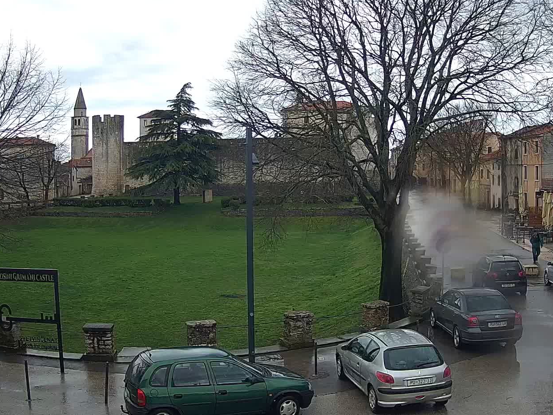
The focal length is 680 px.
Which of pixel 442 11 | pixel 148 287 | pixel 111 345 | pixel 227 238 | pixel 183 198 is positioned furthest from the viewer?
pixel 183 198

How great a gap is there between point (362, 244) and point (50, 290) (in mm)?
21195

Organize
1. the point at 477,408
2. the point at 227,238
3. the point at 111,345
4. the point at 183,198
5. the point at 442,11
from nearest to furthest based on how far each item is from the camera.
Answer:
the point at 477,408 → the point at 111,345 → the point at 442,11 → the point at 227,238 → the point at 183,198

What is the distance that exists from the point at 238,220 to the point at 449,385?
49837mm

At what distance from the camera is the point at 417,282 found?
2569cm

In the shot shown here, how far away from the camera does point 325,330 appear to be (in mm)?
21705

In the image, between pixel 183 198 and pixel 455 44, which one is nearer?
pixel 455 44

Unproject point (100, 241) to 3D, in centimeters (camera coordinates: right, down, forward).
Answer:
(-1311, 251, 5087)

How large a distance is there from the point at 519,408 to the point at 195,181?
57.9 meters

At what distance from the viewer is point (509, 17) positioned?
823 inches

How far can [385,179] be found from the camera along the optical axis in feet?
68.6

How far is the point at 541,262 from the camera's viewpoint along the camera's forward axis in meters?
32.4

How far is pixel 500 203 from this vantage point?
65854mm

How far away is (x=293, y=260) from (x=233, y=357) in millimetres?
27745

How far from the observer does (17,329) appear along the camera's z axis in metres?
17.8

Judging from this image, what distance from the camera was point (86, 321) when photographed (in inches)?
937

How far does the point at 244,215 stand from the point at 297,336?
141ft

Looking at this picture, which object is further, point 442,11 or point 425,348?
point 442,11

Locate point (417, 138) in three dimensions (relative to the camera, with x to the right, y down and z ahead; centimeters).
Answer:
(423, -207, 2013)

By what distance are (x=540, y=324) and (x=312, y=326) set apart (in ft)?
21.4

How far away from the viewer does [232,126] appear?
2124 cm

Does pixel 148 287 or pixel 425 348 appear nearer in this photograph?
pixel 425 348

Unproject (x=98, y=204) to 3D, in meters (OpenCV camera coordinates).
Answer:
(-17.84, -0.28, 68.41)
